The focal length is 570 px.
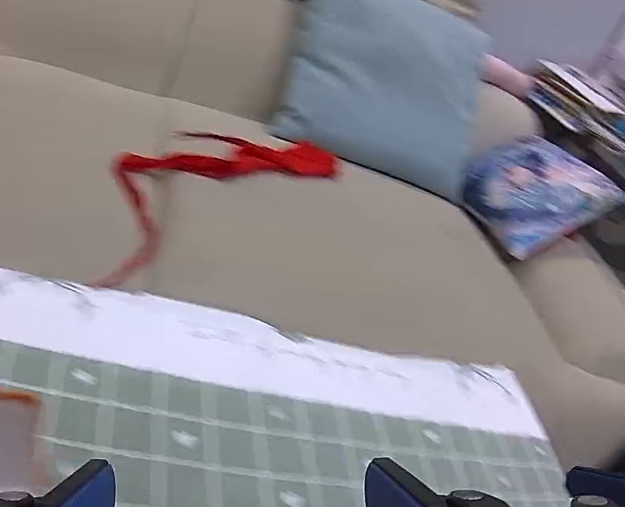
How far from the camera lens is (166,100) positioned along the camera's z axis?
1.06m

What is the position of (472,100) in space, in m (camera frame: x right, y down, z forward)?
(0.372, -0.359, 1.250)

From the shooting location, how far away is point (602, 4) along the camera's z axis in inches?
57.19

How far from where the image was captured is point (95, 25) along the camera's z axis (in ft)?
3.42

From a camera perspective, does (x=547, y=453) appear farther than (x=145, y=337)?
Yes

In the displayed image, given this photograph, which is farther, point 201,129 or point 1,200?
point 201,129

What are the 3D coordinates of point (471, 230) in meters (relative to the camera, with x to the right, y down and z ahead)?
(0.336, -0.055, 1.177)

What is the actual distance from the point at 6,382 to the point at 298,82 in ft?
2.81

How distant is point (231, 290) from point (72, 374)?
0.821 ft

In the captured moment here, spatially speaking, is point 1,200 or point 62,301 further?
point 1,200

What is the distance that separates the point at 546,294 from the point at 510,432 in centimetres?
48.6

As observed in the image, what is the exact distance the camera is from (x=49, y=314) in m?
0.50

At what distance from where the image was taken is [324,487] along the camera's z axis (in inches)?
18.92

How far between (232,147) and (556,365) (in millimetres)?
670

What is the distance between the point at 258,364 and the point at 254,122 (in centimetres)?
69.4

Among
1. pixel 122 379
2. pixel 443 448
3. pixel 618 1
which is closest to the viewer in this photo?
pixel 122 379

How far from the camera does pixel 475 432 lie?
648mm

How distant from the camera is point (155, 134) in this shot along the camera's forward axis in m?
0.92

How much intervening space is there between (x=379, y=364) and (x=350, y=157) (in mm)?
568

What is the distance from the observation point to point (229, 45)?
1144 millimetres

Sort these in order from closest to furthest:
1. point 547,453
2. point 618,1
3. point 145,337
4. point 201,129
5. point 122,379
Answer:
point 122,379 < point 145,337 < point 547,453 < point 201,129 < point 618,1

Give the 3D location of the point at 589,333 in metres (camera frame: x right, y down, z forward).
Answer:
(0.540, 0.136, 1.005)

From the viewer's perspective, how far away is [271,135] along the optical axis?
3.618 ft
